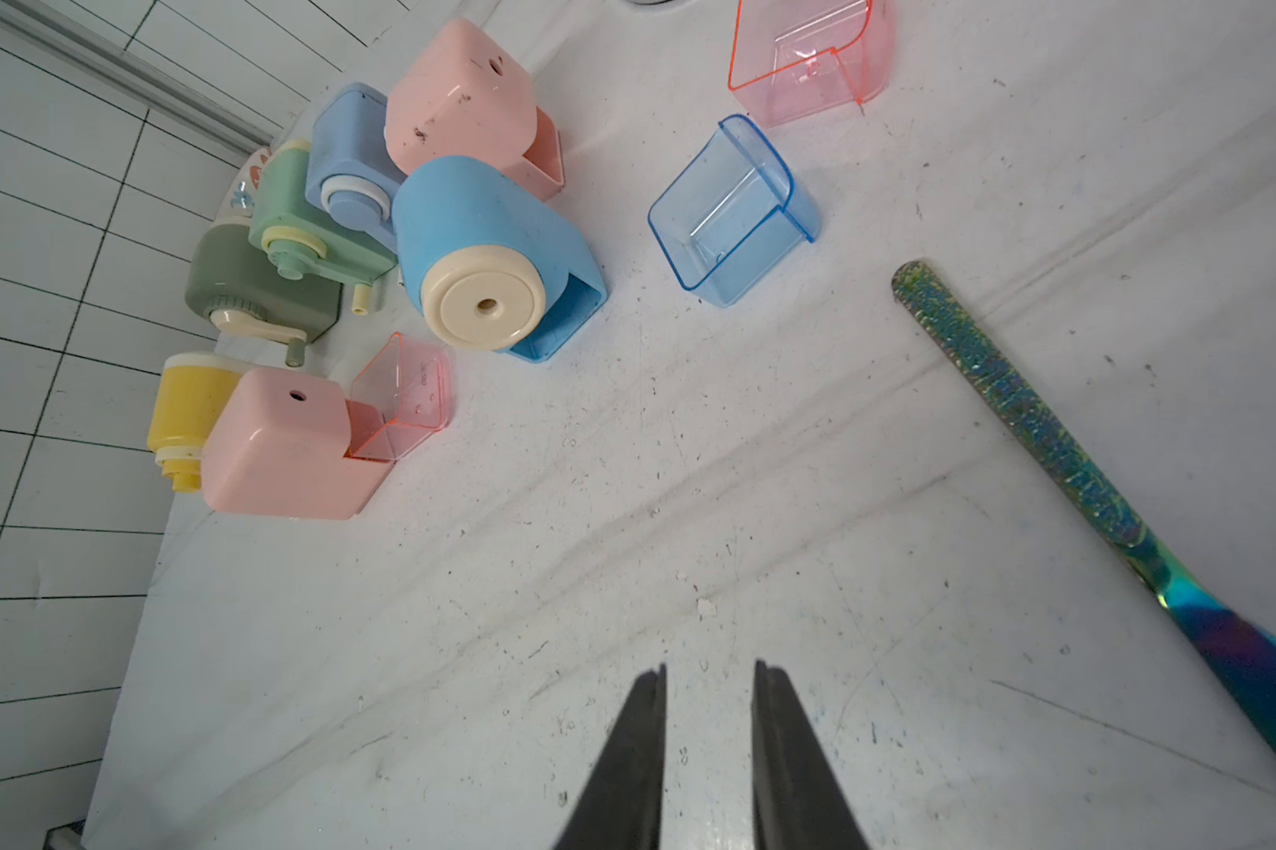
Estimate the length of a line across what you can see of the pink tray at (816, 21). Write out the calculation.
Real size ≈ 7.8 cm
Edge pixels: (734, 41), (893, 4)
Size in pixels = sqrt((893 - 734)^2 + (41 - 4)^2) = 163 px
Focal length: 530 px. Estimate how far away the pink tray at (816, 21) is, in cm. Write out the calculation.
Distance = focal length * real size / size in pixels = 530 * 7.8 / 163 = 25.4 cm
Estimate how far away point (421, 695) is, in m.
0.273
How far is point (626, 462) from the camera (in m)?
0.242
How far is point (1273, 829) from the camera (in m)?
0.119
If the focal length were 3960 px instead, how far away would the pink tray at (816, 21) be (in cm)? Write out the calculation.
Distance = focal length * real size / size in pixels = 3960 * 7.8 / 163 = 189.5 cm
